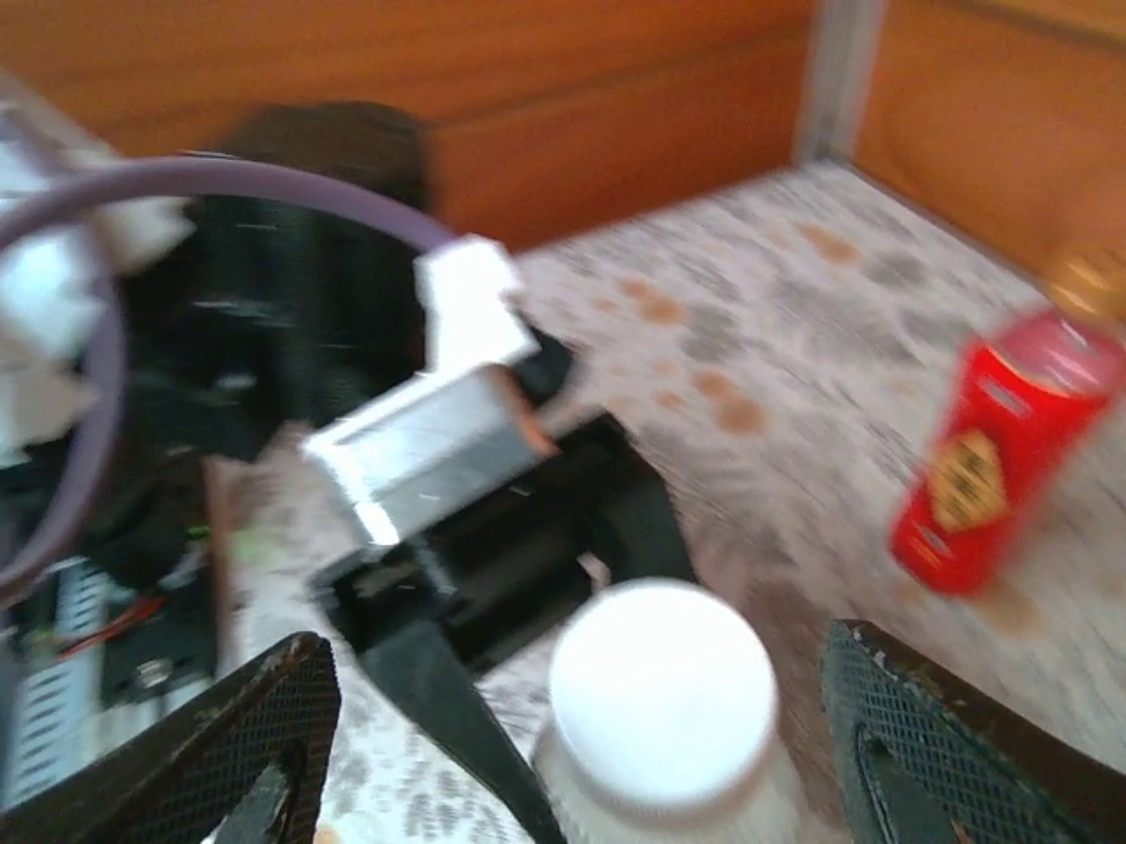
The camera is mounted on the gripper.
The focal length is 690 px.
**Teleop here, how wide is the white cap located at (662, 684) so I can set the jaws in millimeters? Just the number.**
37

